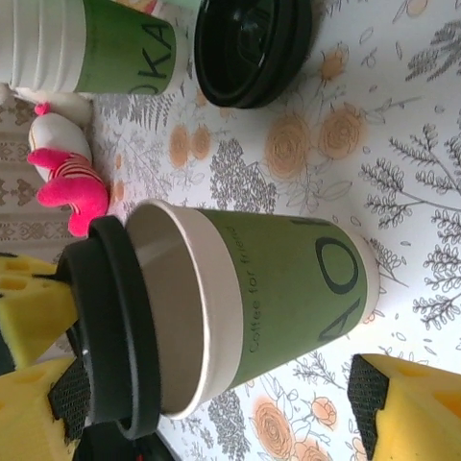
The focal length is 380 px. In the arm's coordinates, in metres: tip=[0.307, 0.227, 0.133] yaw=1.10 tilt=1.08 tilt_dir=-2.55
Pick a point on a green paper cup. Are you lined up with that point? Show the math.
Green paper cup: at (252, 292)
Spot straight below the gripper: (460, 312)
Gap right in the image ≈ -0.026 m
Gap up in the image ≈ 0.014 m
Image right, in the arm's axes = (cos(yaw), sin(yaw)) = (cos(1.10), sin(1.10)) = (0.454, 0.891)
Image up, in the arm's axes = (-sin(yaw), cos(yaw)) = (-0.891, 0.454)
Move = gap right × image right + gap up × image up = -0.026 × (0.454, 0.891) + 0.014 × (-0.891, 0.454) = (-0.024, -0.017) m
Goal = tip + move = (0.307, 0.227) + (-0.024, -0.017) = (0.283, 0.210) m
Distance to move = √((-0.024)² + (-0.017)²) = 0.029 m
Lined up (within 0.02 m)? 0.029 ≥ 0.02, so no
